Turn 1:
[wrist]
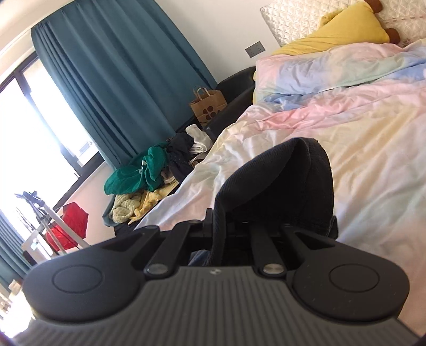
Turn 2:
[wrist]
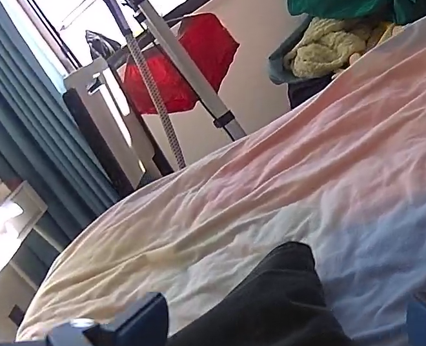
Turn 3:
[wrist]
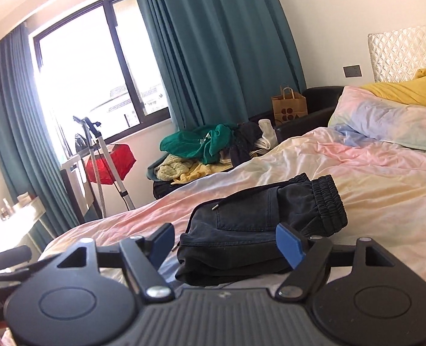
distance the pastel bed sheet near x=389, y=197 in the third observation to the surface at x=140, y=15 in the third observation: 93 in
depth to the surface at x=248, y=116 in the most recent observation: 78 in
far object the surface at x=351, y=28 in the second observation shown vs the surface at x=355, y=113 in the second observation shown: The surface at x=351, y=28 in the second observation shown
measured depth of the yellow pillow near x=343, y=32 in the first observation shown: 23 in
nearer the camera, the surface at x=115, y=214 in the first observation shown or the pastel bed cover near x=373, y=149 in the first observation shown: The pastel bed cover near x=373, y=149 in the first observation shown
